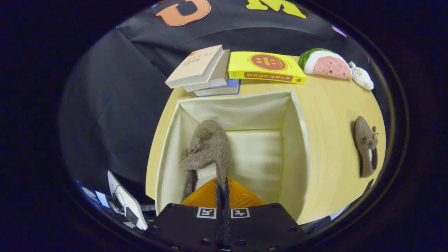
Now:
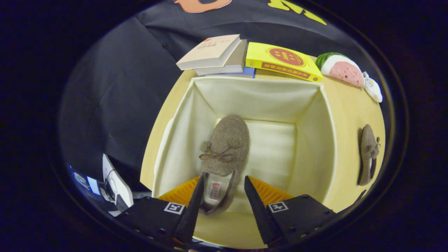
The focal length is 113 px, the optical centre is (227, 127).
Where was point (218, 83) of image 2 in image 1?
[199, 103]
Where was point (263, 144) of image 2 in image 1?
[251, 152]
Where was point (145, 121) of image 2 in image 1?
[144, 137]
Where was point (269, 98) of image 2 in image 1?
[247, 111]
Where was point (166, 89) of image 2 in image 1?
[160, 105]
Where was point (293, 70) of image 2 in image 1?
[275, 75]
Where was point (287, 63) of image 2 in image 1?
[269, 69]
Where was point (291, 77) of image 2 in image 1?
[274, 82]
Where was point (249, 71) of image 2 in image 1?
[233, 82]
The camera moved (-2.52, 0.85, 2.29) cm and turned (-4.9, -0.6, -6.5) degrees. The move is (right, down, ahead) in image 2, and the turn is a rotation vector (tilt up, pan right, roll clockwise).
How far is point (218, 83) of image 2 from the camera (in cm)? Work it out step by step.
Same point in image 1: (199, 103)
Lens distortion: too large to triangulate
Estimated depth ≈ 15.2 cm
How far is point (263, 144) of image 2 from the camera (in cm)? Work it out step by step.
Same point in image 1: (251, 152)
Lens distortion: small
Without the rotation = (251, 152) rotated by (4.9, 0.6, 6.5) degrees = (249, 145)
Shift in x = 249 − 263 = -14 px
Pixels from centre = 249 − 227 = 22 px
Depth = (focal length × move right − pixels from centre × move ahead) / shift = (113 × (-2.52) − 22 × 2.29) / (-14) = (-284.76 − 50.38) / (-14) = -335.14 / (-14) = 23.9 cm
